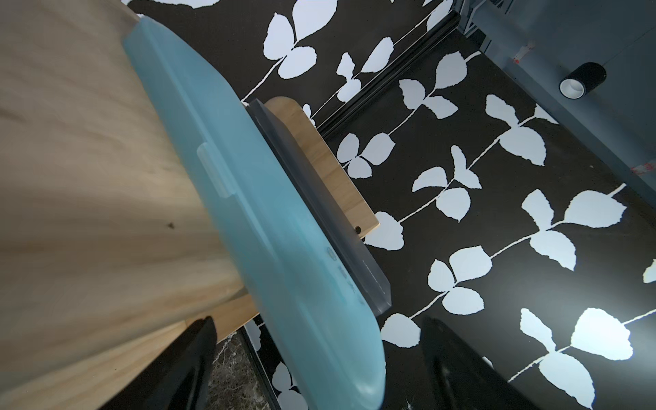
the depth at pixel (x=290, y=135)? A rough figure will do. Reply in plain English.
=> The depth is 26 centimetres.
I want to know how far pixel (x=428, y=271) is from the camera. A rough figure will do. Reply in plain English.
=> Depth: 59 centimetres.
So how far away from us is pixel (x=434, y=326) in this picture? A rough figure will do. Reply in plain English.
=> Around 9 centimetres.
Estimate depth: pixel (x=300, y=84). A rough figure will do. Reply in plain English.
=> Close to 51 centimetres.
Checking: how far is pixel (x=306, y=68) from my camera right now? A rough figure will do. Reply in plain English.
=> Maybe 48 centimetres.
